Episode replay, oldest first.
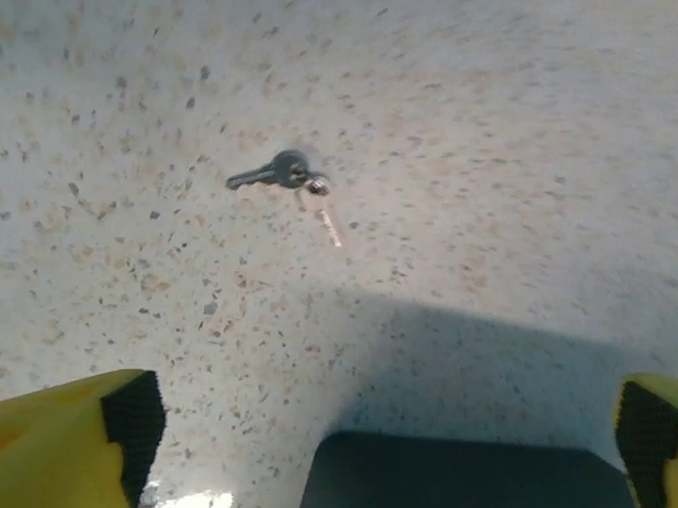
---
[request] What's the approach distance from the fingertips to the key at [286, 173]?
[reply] approximately 0.110 meters
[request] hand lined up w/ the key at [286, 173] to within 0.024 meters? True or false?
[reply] false
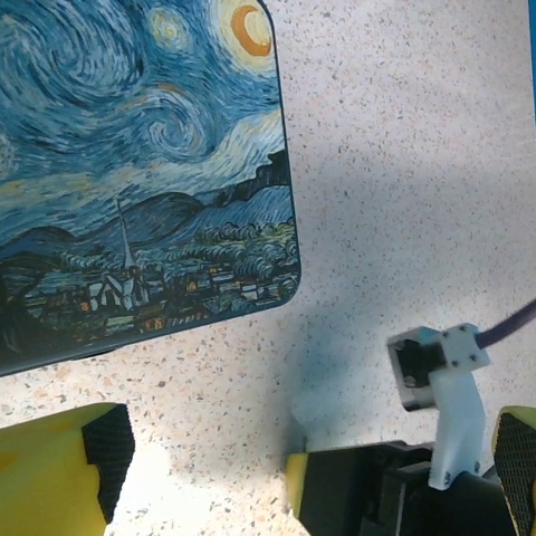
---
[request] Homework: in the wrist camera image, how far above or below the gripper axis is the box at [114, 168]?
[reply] up: 0.039 meters
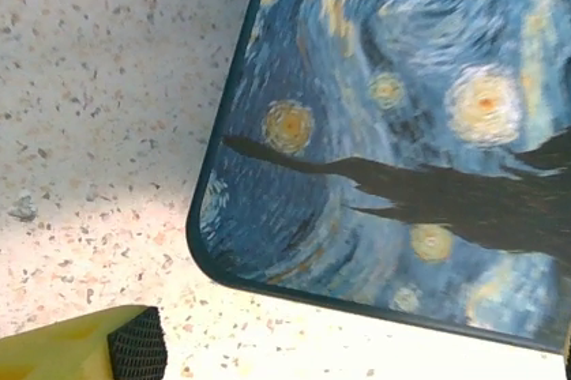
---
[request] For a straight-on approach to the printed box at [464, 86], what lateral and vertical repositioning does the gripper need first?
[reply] right: 0.027 meters and up: 0.020 meters
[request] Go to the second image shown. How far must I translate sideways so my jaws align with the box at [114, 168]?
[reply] left: 0.062 meters
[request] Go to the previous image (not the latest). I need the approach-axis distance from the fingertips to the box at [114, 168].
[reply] approximately 0.066 meters
